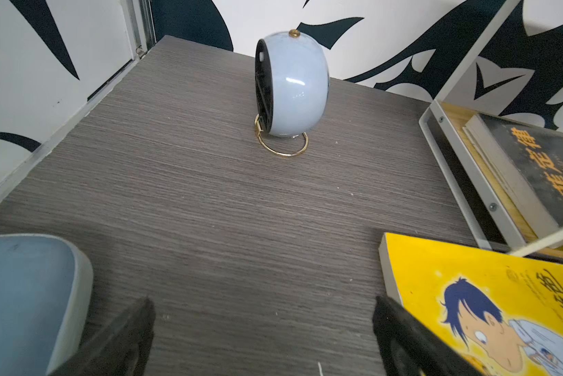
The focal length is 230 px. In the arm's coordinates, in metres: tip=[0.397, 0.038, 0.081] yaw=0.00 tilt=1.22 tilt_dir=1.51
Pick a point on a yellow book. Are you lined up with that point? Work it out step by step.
Yellow book: pixel (499, 304)
Where the gripper would land if lowered vertically: (242, 346)
Gap right in the image ~ 0.195 m
Gap up in the image ~ 0.025 m
Image right, in the arm's axes = (cos(yaw), sin(yaw)) = (cos(0.00), sin(0.00)) = (1.000, 0.000)
Image up, in the arm's axes = (-sin(yaw), cos(yaw)) = (0.000, 1.000)
Move = gap right * image right + gap up * image up = 0.195 * (1.000, 0.000) + 0.025 * (0.000, 1.000) = (0.195, 0.025) m
Goal = tip + move = (0.397, 0.038) + (0.195, 0.025) = (0.592, 0.063) m
Length of the move = sqrt(0.195**2 + 0.025**2) = 0.197 m
Lined up (within 0.02 m)? 0.197 >= 0.02, so no
